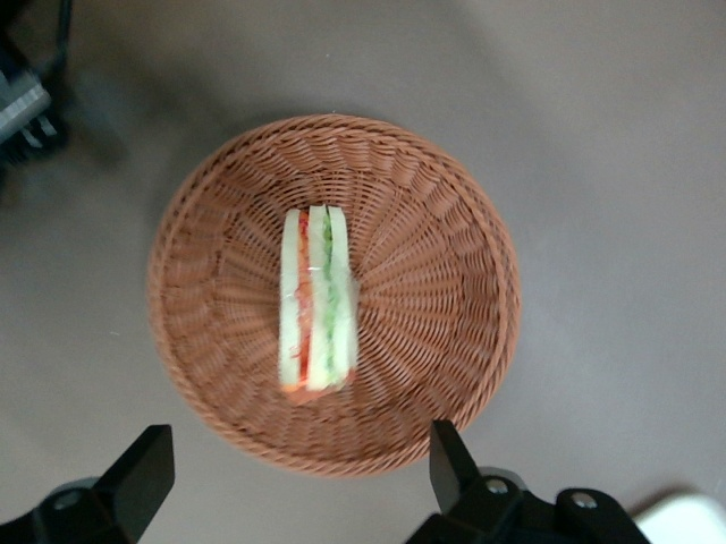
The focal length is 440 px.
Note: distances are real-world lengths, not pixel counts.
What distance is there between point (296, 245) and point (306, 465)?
0.619 ft

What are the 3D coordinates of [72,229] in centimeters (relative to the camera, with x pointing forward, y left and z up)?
(39.3, 26.5, 4.4)

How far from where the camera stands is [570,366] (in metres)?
0.401

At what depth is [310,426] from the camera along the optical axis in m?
0.396

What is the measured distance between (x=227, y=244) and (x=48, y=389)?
0.240 metres

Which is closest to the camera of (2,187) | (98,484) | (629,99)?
(98,484)

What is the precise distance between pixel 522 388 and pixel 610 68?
0.922ft

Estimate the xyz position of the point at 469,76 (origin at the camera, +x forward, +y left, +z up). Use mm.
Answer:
(355, -83, 163)

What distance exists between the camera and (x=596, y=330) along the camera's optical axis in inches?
15.49

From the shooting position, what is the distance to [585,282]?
38.5cm

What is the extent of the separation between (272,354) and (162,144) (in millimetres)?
206

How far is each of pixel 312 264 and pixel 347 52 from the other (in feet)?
0.585

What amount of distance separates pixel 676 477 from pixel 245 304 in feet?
1.438

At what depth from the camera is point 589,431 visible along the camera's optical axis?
0.413 m

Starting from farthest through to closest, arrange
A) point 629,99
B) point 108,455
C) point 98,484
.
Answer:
1. point 108,455
2. point 629,99
3. point 98,484

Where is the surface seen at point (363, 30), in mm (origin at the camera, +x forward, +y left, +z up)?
(352, 2, 199)

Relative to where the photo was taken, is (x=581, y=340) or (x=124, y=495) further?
(x=581, y=340)

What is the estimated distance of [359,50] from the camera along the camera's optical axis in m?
0.355

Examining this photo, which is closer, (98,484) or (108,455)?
(98,484)

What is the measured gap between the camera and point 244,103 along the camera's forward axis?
36.6cm

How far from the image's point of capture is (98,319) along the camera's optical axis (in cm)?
40.9

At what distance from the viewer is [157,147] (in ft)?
1.233

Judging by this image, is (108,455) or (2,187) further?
(108,455)
